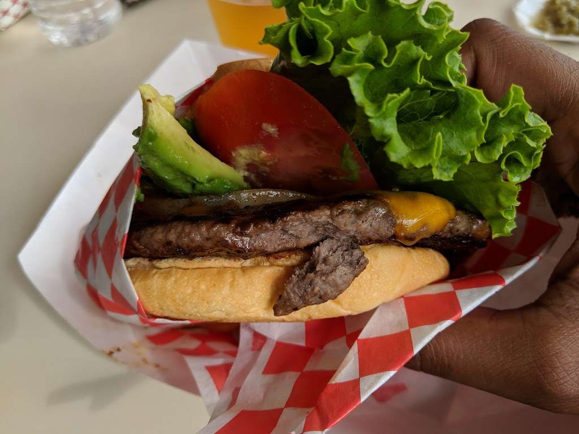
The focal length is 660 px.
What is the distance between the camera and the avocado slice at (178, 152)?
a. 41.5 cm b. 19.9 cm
b
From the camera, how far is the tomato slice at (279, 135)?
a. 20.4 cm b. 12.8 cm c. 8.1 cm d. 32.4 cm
a
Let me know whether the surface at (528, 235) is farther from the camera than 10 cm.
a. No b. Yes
b
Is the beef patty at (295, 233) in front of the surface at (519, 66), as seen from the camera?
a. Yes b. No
a
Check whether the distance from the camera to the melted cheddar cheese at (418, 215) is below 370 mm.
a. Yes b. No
a
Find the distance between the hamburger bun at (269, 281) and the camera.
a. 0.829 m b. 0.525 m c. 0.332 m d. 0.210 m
d
